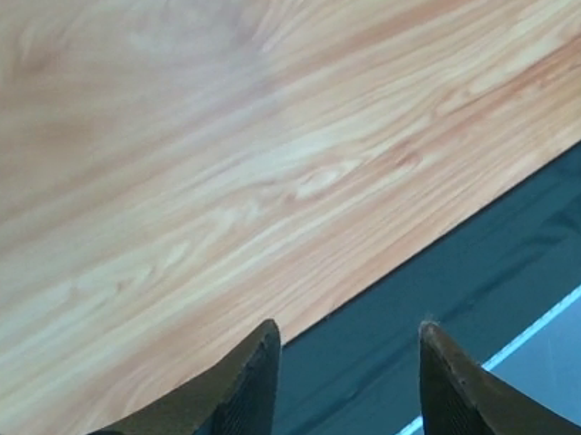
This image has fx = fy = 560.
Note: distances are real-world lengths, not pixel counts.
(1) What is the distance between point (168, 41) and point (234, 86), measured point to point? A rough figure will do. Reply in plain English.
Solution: Somewhere around 3 centimeters.
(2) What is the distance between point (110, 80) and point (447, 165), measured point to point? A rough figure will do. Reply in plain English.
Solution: Somewhere around 18 centimeters.
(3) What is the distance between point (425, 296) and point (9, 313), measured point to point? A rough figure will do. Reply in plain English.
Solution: Somewhere around 22 centimeters.
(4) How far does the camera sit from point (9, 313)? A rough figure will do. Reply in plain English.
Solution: Around 23 centimeters.
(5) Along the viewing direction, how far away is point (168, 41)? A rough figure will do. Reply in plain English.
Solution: The depth is 23 centimeters.
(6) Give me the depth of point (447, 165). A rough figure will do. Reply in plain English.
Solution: 31 centimeters, roughly.
